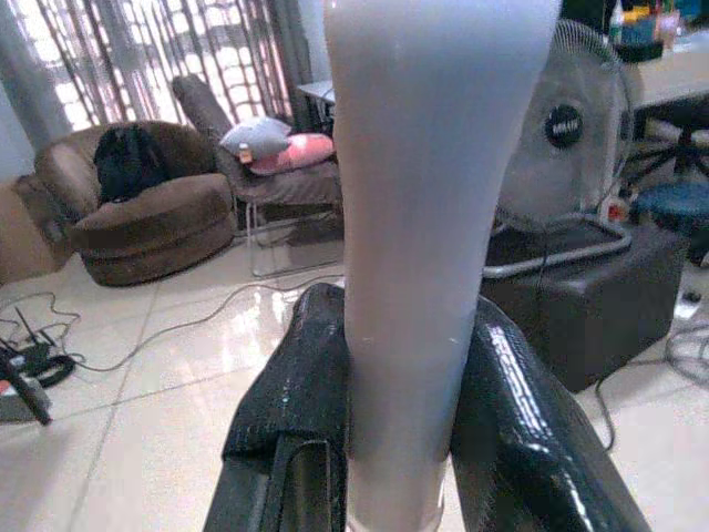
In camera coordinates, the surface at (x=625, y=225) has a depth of 1.10 metres.
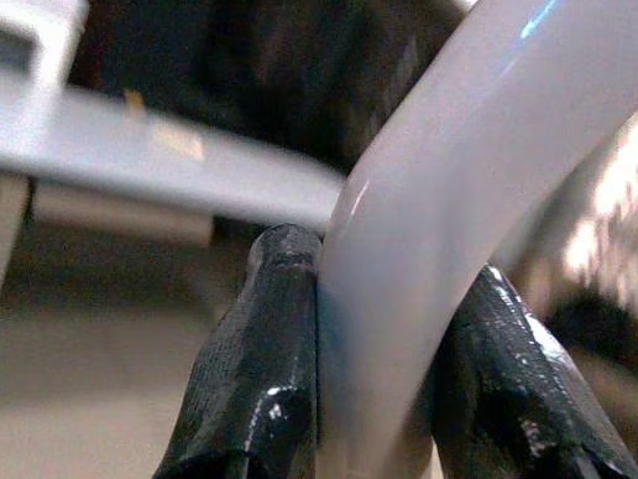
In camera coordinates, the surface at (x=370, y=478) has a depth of 0.07 metres.
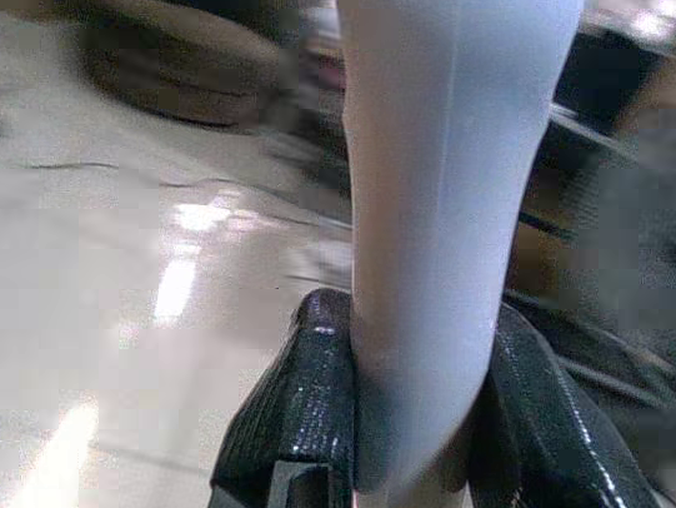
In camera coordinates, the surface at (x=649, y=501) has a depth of 0.06 metres.
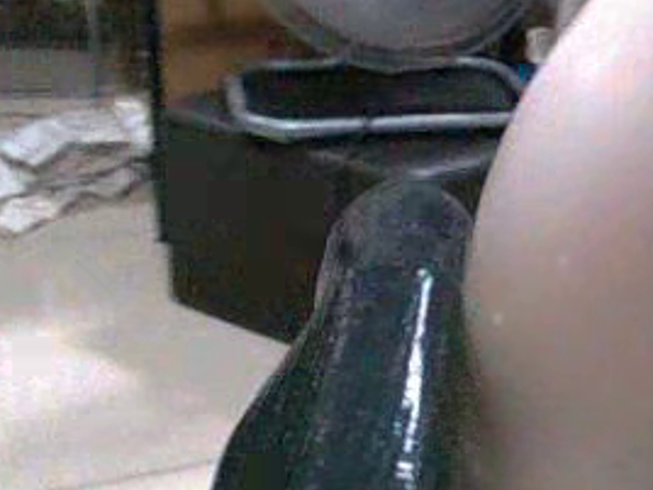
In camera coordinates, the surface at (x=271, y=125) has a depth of 1.15 metres.
